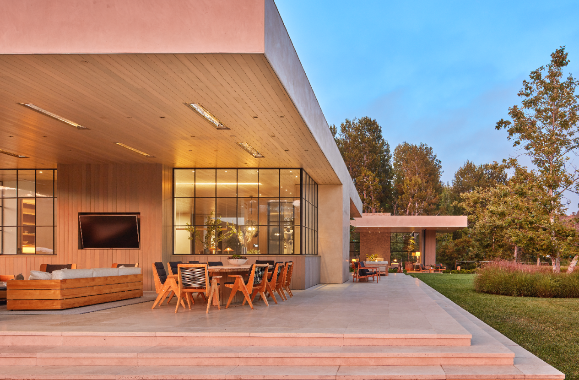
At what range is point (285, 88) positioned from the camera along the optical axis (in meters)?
6.56

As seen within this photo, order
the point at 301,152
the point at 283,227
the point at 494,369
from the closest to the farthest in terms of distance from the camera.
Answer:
the point at 494,369 < the point at 301,152 < the point at 283,227

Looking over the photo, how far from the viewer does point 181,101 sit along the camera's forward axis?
289 inches

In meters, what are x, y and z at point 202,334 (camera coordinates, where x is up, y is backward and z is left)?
(-1.71, -6.07, 1.04)

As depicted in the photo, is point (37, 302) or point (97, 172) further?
point (97, 172)

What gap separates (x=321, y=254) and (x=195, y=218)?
15.5ft

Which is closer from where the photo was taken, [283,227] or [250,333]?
[250,333]

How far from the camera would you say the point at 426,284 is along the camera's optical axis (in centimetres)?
1842

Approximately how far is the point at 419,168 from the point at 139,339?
42.1 metres

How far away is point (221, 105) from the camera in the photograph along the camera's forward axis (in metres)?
7.55

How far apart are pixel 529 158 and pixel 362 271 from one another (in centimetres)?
882

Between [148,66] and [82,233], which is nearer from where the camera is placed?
[148,66]

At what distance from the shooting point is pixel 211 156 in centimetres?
1212

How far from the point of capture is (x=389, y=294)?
1252 cm

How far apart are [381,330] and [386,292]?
6934mm

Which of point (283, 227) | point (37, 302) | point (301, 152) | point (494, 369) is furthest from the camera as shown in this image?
point (283, 227)

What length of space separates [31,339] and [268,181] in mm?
8484

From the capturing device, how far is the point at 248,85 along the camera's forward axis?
6.58 meters

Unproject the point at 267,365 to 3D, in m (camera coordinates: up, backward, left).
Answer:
(-1.89, -5.55, 0.24)

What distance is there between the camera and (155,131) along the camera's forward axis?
30.6 feet

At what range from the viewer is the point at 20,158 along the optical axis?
12.3 meters

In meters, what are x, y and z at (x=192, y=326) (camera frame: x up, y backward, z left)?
(-1.79, -6.74, 1.28)

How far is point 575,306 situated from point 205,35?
36.1 ft
